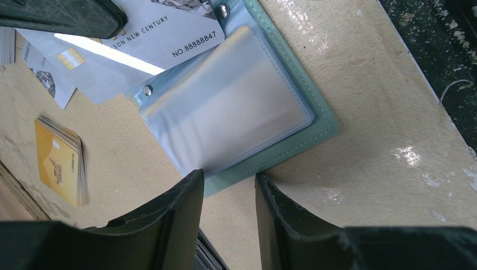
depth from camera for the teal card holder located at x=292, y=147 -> The teal card holder located at x=292, y=147 appears at a camera distance of 0.130 meters.
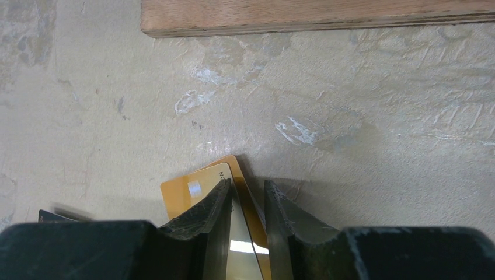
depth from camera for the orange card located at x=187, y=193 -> The orange card located at x=187, y=193 appears at a camera distance of 0.163 meters.
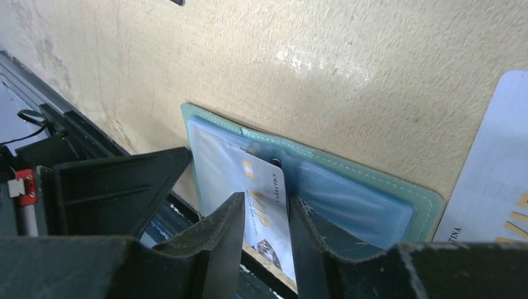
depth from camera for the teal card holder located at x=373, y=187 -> The teal card holder located at x=373, y=187 appears at a camera distance of 0.122 meters.
